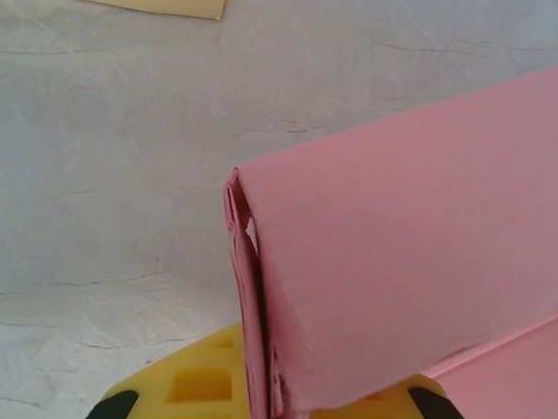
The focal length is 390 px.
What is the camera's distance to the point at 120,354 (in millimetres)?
144

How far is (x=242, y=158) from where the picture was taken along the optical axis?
0.538ft

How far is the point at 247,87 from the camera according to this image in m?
0.168

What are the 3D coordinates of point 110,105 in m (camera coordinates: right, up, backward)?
(-0.067, 0.041, -0.152)

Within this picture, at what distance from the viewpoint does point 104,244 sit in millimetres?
146

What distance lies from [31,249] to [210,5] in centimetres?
11.9

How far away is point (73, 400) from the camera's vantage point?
0.139 m

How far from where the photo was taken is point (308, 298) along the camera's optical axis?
0.063 meters

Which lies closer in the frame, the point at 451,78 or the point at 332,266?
the point at 332,266

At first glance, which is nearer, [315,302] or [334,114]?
[315,302]

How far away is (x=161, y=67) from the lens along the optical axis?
159 mm

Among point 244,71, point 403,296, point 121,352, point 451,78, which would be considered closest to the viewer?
point 403,296

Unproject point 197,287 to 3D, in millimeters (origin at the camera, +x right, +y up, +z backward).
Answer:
(-32, -31, -154)

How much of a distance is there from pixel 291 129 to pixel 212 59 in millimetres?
45

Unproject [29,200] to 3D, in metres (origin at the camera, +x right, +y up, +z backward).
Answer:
(-0.092, 0.003, -0.141)

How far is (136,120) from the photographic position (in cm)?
15.4

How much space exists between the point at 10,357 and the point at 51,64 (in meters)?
0.109

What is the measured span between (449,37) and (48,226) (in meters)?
0.205

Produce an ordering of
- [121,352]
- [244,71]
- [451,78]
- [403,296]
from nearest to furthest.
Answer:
[403,296], [121,352], [244,71], [451,78]

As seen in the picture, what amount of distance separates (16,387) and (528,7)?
29.9 centimetres

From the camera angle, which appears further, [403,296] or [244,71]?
[244,71]

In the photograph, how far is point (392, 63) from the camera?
188 millimetres

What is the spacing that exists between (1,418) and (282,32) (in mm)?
185
